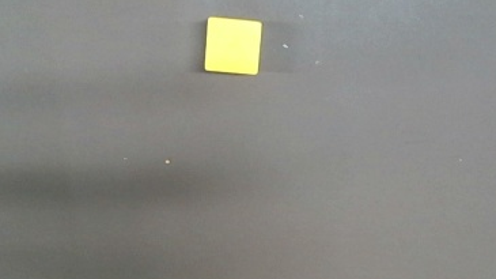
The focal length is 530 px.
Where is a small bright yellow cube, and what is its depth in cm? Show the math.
Pixel: (231, 38)
Opposite edges: (231, 73), (235, 20)
Apparent size = sqrt((235 - 231)^2 + (73 - 20)^2) = 53 px
True size ≈ 4.8 cm
Depth = focal length * true size / apparent size = 530 * 4.8 / 53 = 48.0 cm
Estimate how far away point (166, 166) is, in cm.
55.7
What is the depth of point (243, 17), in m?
0.524
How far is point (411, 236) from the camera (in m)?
0.583
